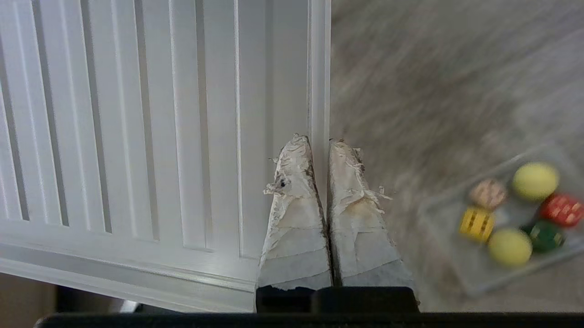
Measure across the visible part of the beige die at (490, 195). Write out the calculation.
Real span ≈ 5.5 cm
Edges: (478, 183), (499, 204)
Span in pixels = sqrt((499 - 478)^2 + (204 - 183)^2) = 30 px
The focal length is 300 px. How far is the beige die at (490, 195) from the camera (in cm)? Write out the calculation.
Depth = focal length * real span / span in pixels = 300 * 5.5 / 30 = 55.0 cm
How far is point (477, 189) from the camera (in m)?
0.586
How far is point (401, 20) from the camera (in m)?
0.784
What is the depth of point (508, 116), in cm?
64.5
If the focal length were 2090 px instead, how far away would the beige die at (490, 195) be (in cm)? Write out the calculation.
Depth = focal length * real span / span in pixels = 2090 * 5.5 / 30 = 383.2 cm
